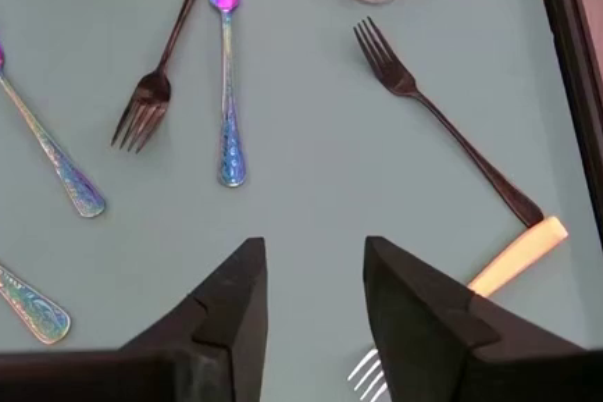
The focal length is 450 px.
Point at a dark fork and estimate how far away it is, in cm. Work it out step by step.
Location: (396, 78)
Edges: (356, 28), (532, 225)
Span in pixels = √((532 - 356)² + (225 - 28)²) = 264 px
Actual span ≈ 20.4 cm
Distance = focal length × actual span / span in pixels = 450 × 20.4 / 264 = 34.8 cm
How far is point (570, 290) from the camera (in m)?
0.33
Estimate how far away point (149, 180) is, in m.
0.30
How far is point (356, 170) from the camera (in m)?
0.33
